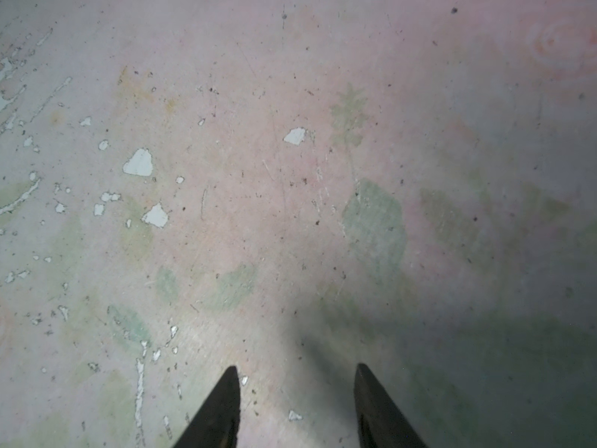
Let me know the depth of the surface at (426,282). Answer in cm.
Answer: 12 centimeters
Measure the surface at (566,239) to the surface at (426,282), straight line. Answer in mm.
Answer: 63 millimeters
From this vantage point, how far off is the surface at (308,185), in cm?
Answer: 14 centimeters
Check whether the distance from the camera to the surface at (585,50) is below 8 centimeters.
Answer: No
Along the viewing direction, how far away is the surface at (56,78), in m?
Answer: 0.18 meters
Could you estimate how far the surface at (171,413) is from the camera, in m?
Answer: 0.13 meters
